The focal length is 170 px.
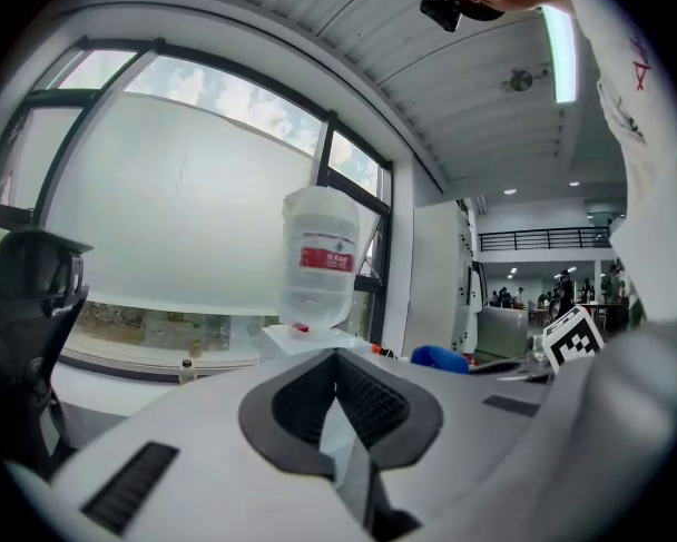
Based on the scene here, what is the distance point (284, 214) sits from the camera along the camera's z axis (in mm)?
492

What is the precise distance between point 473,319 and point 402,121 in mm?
2452

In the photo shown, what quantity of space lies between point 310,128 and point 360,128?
56.9 centimetres

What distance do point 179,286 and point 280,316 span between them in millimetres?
675

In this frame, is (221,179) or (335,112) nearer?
(221,179)

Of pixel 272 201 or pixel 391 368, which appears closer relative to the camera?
pixel 391 368

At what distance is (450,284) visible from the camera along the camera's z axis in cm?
119.8

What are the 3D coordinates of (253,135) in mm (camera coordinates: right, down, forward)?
(-570, -911, 863)

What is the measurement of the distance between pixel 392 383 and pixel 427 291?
1.475 metres

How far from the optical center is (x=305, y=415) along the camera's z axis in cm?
7.3

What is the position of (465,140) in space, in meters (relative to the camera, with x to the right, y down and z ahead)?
(1.566, -1.584, 1.438)

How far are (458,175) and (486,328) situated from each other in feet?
7.983

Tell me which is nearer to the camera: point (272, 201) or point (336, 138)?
point (272, 201)

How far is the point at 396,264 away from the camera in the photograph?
5.242 ft

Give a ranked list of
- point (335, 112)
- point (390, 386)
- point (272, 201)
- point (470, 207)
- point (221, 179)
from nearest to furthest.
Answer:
1. point (390, 386)
2. point (221, 179)
3. point (272, 201)
4. point (335, 112)
5. point (470, 207)

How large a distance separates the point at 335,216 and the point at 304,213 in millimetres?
90

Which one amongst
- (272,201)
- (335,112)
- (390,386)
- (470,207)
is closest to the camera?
(390,386)

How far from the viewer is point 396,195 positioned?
1699mm

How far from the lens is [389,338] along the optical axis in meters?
1.536

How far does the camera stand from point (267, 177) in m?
0.963

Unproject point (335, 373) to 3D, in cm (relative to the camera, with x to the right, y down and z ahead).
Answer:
(-0.2, 6.7, 10.0)

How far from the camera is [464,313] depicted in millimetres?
1407

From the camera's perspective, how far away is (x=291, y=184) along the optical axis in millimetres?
1075
